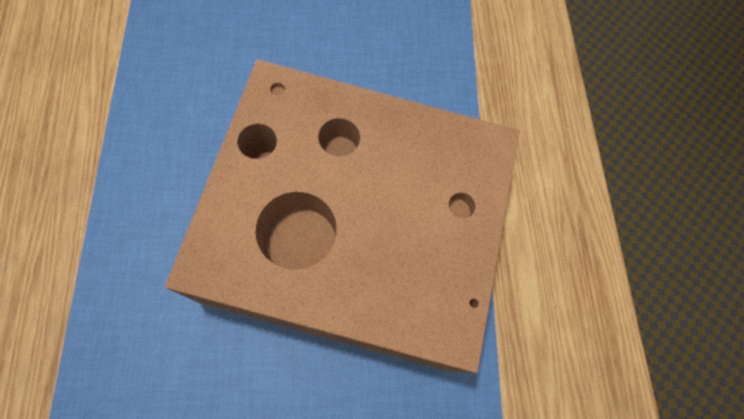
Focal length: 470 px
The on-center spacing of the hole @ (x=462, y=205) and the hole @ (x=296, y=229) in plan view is 97 millimeters.
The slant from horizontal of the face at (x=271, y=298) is 0 deg.
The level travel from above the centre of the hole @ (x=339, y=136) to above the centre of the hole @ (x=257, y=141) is 49 millimeters.
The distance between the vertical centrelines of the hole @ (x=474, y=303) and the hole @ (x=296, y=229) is 107 millimeters.
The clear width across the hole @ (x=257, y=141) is 23 millimeters.
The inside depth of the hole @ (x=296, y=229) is 32 millimeters.
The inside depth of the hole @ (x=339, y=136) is 25 millimeters.
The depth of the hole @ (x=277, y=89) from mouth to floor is 5 millimeters.
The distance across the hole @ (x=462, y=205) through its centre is 16 millimeters.
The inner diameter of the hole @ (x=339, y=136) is 25 millimeters.
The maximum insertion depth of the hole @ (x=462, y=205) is 12 millimeters.
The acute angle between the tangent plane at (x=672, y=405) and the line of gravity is 90 deg.
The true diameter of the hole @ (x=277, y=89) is 9 millimeters.
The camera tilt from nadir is 19 deg.
